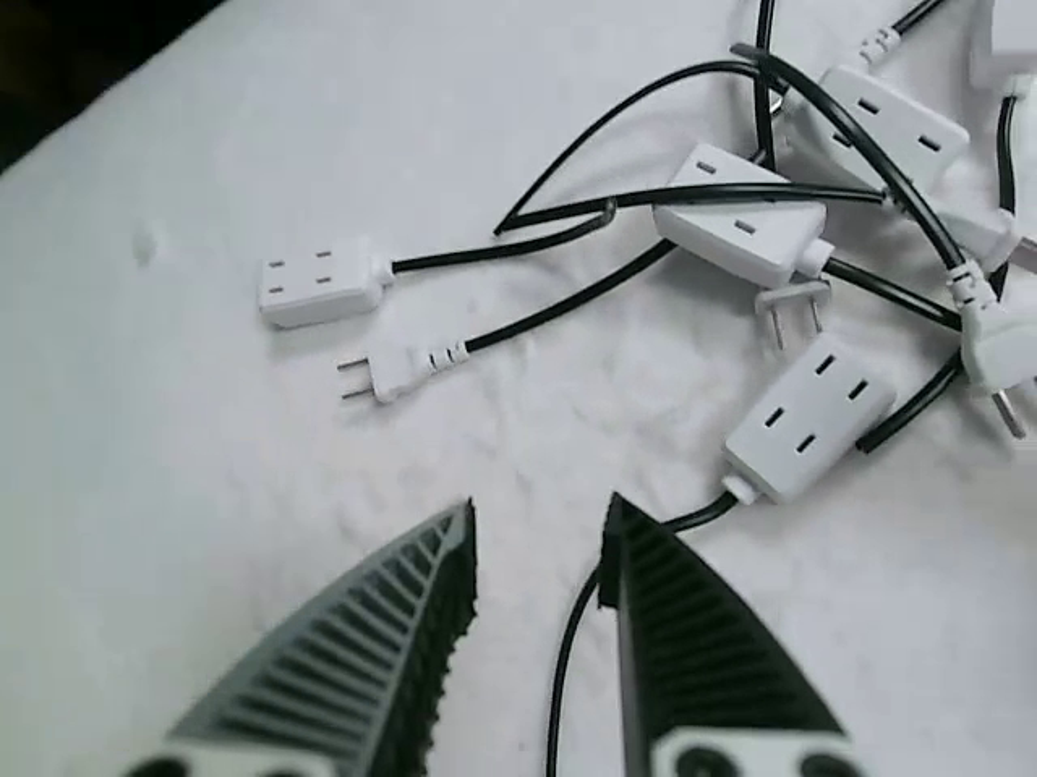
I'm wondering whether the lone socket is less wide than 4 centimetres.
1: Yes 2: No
1
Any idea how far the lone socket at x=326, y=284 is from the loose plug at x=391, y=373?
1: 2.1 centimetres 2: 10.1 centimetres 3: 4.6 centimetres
3
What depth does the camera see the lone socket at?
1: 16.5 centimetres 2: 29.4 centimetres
2
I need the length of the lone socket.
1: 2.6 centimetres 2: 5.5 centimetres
2
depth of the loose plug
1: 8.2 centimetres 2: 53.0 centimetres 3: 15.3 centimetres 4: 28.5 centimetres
4
